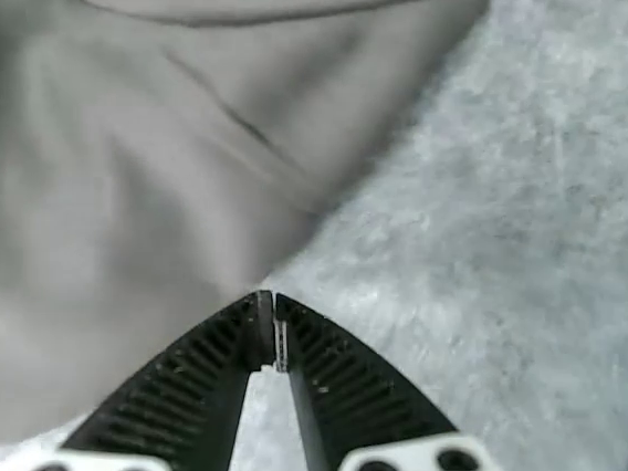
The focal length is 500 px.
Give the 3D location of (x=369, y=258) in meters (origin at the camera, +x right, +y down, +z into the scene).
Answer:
(0.014, 0.006, 0.129)

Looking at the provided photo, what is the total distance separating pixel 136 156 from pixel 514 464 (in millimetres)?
139

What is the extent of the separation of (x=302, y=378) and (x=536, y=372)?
0.258ft

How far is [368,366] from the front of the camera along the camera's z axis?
0.326ft

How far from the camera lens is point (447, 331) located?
0.14 m

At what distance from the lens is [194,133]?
0.12m

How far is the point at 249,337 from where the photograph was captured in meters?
0.11

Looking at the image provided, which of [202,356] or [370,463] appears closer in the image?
[370,463]

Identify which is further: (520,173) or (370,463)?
(520,173)

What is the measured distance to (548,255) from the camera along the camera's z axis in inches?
5.10

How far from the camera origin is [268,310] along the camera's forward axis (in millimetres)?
120

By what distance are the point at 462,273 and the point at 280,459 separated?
77 millimetres

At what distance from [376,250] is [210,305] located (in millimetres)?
45

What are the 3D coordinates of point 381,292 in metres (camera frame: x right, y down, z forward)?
(0.018, 0.015, 0.133)

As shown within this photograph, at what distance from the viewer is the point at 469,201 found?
12.4 cm

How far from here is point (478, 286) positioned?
133mm

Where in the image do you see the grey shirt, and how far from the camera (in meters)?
(119, 164), 0.118 meters
